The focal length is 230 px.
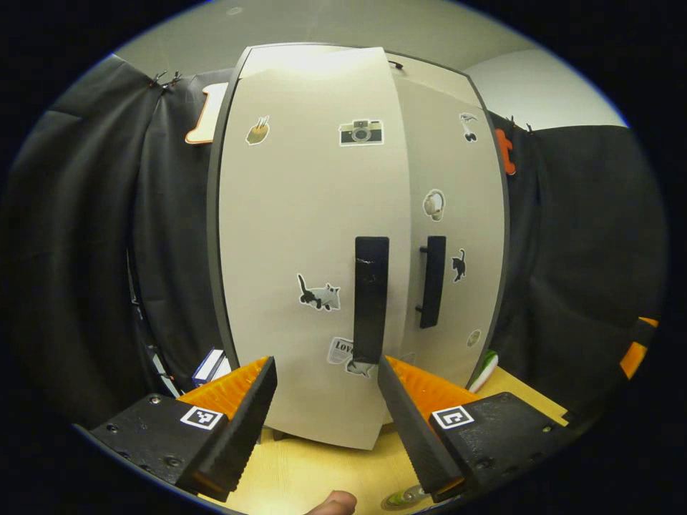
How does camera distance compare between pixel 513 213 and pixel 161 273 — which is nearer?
pixel 161 273

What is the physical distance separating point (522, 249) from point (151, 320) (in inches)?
59.91

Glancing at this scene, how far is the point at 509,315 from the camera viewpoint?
85.5cm

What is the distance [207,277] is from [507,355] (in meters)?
1.443

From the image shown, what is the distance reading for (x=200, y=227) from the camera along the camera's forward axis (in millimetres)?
612

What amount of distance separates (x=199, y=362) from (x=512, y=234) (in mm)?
1392

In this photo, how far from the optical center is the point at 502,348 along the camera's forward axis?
879mm

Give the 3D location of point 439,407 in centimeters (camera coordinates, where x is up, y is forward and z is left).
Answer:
(-7.8, 7.8, -4.7)

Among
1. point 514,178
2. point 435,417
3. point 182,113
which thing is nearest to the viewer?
point 435,417

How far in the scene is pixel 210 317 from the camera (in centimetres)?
65.5

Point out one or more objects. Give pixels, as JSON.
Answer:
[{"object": "wooden table", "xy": [315, 472]}]

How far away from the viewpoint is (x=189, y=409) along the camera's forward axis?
0.056m

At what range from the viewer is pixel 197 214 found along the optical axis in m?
0.600

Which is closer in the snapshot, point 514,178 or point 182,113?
point 182,113

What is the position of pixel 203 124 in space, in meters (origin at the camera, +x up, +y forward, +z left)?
(0.496, 0.513, 0.439)

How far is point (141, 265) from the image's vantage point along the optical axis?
0.516 m

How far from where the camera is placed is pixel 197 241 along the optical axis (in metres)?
0.613

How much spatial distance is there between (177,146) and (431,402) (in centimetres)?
88.6
